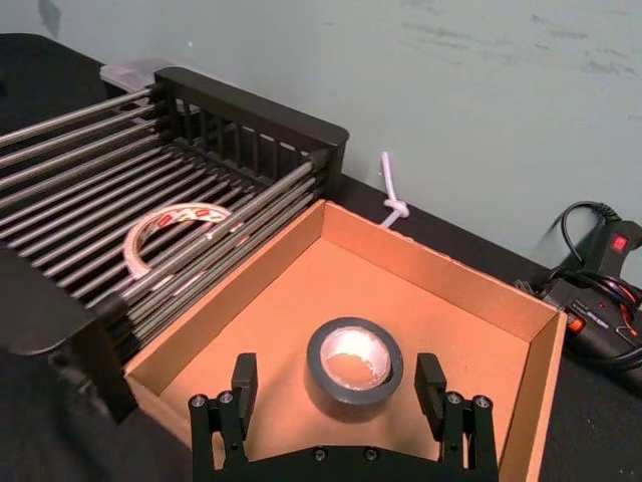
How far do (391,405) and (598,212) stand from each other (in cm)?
23.4

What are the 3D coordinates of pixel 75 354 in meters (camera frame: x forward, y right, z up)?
(0.174, -0.110, -0.048)

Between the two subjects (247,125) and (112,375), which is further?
(247,125)

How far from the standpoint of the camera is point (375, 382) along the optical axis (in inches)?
9.76

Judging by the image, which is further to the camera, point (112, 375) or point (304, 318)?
point (304, 318)

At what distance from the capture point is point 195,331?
24.5cm

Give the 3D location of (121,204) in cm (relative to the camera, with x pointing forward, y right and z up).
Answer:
(34.9, -17.9, 3.8)

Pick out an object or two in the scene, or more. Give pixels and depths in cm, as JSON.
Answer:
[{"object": "brown box", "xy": [430, 270], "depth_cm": 31.1}, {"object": "white tape", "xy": [171, 234], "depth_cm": 32.8}, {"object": "silver tape", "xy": [353, 359], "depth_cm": 26.8}]

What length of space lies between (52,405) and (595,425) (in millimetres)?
333

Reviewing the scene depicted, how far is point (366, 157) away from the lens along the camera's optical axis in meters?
0.427

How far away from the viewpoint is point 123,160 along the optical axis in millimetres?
397

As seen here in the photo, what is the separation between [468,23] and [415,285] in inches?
8.33

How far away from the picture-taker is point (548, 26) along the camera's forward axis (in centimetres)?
28.0

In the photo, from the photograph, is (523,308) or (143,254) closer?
(523,308)

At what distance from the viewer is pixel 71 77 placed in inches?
22.51

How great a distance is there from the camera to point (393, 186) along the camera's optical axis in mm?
424

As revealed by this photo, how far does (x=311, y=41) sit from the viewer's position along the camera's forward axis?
0.396 meters

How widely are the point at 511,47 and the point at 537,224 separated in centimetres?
15.2
